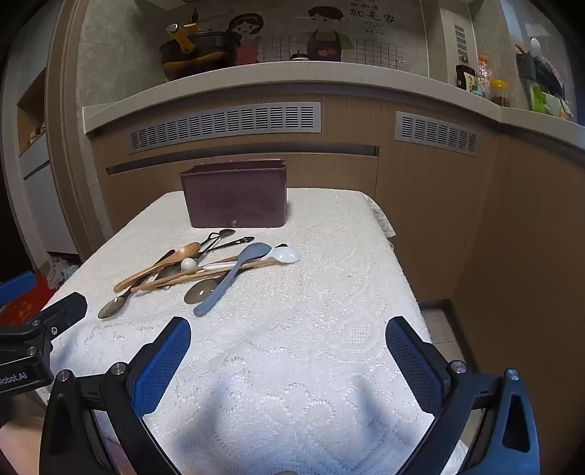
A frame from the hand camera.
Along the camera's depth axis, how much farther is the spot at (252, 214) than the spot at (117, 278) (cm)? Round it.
12
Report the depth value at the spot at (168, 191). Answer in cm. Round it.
63
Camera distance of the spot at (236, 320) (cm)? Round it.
22
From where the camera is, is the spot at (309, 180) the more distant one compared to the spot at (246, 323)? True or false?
true
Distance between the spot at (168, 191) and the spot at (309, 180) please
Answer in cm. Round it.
43
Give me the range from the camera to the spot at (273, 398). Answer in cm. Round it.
15
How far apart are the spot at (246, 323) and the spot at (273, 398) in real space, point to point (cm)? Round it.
9
